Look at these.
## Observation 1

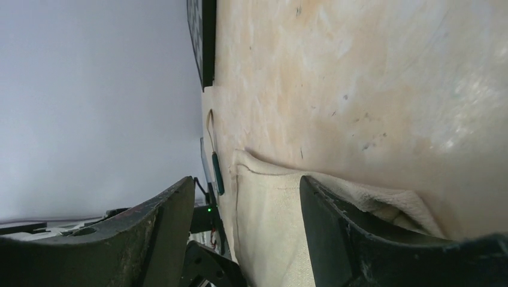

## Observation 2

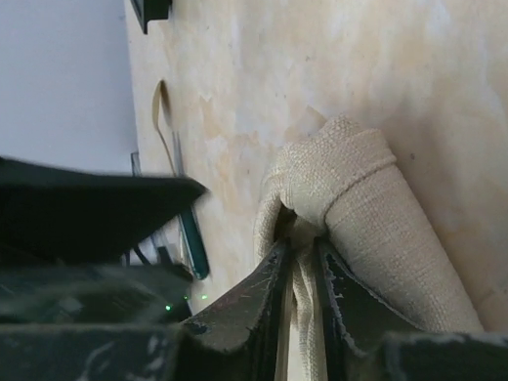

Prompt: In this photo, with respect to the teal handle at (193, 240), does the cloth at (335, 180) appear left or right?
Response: right

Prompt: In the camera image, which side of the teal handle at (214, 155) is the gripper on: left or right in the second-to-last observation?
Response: right

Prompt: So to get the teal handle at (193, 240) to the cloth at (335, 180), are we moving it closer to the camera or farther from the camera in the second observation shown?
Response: closer

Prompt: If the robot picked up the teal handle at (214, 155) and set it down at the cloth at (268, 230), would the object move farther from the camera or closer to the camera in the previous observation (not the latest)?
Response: closer

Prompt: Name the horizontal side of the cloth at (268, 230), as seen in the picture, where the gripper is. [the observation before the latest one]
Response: left

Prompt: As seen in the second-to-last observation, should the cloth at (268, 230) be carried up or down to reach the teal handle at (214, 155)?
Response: up

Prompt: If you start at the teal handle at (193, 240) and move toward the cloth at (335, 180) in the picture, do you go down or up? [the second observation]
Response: up

